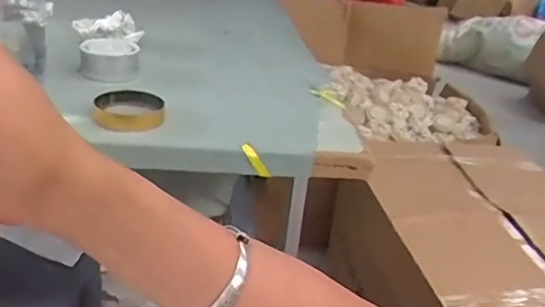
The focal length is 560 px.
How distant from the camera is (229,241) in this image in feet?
1.000

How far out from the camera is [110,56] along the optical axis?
660 millimetres

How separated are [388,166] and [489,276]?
0.312 metres

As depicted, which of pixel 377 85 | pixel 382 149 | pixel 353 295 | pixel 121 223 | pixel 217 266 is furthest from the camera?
pixel 377 85

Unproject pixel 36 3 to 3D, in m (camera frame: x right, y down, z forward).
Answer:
(-0.222, -0.141, 0.527)

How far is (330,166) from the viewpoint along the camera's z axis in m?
0.559

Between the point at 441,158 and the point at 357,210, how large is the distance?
403 mm

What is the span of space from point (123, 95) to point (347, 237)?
66.3 cm

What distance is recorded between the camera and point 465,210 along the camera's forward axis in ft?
3.730

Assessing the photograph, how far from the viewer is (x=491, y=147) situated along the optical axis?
1.527 m

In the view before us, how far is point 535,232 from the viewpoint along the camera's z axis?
110.9 cm

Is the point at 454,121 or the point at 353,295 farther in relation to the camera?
the point at 454,121

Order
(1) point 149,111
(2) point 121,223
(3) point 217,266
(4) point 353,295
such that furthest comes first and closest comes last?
(1) point 149,111, (4) point 353,295, (3) point 217,266, (2) point 121,223

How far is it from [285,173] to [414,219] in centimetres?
62.2

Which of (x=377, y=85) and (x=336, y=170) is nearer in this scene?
(x=336, y=170)

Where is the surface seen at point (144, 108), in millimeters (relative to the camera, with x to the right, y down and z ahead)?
(-131, -46, 570)

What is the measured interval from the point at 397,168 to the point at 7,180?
1108 millimetres

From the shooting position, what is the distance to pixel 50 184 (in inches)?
9.40

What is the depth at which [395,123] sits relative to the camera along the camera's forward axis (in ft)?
5.326

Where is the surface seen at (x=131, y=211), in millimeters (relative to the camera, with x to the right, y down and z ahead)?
(-65, 26, 258)

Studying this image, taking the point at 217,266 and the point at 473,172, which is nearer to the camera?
the point at 217,266

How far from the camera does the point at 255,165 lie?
1.797 feet
